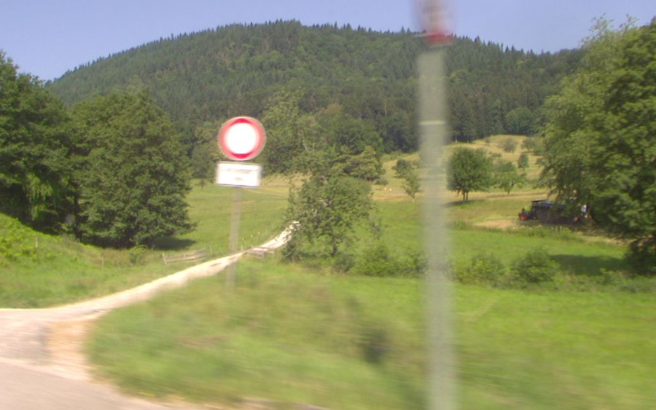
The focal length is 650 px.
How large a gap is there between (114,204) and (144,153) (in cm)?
808

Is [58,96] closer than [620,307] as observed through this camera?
No

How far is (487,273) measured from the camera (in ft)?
133

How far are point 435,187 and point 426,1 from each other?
1076mm

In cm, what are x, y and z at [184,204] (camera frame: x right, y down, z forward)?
(-1650, -10, 7294)

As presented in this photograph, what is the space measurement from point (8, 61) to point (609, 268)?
6321 cm

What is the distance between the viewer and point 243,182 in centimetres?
899

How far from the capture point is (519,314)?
26947 mm

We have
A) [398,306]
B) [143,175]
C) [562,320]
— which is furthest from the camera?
[143,175]

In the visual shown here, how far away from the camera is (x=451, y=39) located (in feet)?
13.7

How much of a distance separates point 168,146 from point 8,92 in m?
17.3

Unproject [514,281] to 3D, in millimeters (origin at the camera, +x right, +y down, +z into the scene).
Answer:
(10781, 4232, 39267)

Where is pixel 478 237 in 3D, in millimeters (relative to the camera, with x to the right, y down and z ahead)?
(15219, 3151, 68289)

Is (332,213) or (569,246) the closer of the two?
(332,213)

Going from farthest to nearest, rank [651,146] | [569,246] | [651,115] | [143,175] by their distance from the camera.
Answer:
[143,175], [569,246], [651,115], [651,146]

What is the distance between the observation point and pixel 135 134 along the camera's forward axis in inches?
2845

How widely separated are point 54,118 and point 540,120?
57187 millimetres

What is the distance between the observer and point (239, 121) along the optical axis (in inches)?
356

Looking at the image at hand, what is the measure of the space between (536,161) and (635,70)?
116 ft

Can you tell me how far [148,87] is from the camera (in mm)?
71790

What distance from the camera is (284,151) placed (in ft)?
167

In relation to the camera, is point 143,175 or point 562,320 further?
point 143,175

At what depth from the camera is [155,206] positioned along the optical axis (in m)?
71.8
